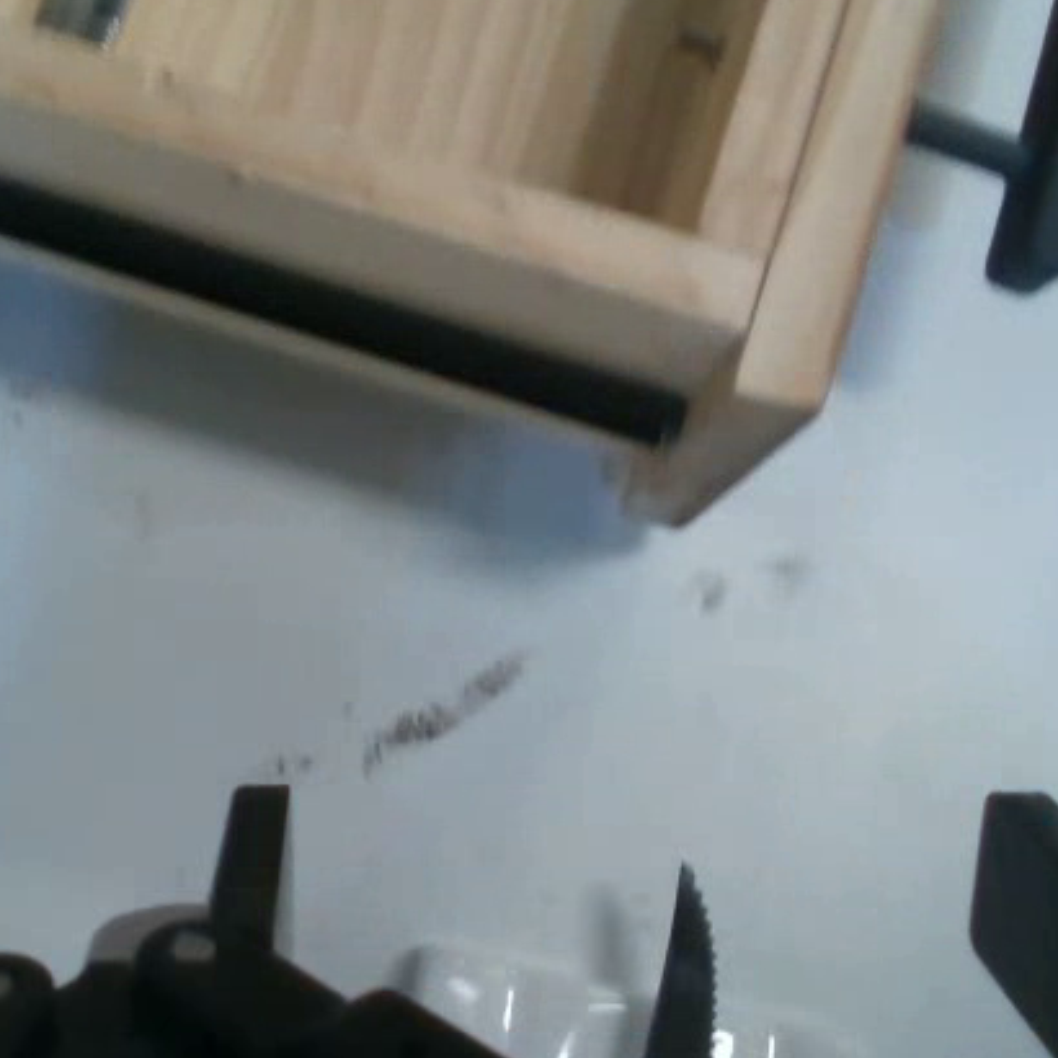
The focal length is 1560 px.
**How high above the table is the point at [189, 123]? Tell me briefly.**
Its height is 11.6 centimetres.

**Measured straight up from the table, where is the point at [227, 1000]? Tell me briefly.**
It's 25.1 centimetres up.

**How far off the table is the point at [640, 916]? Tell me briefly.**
It's 0.0 centimetres up.

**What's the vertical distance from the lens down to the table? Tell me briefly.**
The camera is at 37.7 centimetres.

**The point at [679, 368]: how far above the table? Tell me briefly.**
Its height is 9.2 centimetres.

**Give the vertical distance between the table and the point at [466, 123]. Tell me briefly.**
Its height is 2.8 centimetres.

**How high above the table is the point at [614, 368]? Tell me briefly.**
It's 8.1 centimetres up.

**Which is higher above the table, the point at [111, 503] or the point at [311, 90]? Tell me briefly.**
The point at [311, 90] is higher.

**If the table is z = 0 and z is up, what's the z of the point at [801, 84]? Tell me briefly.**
Its height is 11.6 centimetres.

